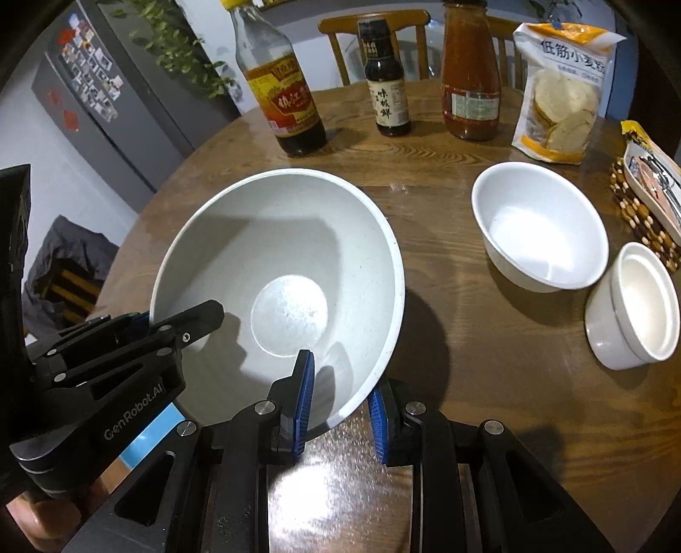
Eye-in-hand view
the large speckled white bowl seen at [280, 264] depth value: 17 cm.
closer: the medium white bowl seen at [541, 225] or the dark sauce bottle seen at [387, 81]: The medium white bowl.
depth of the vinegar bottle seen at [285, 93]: 23 cm.
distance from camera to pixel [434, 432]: 6 cm.
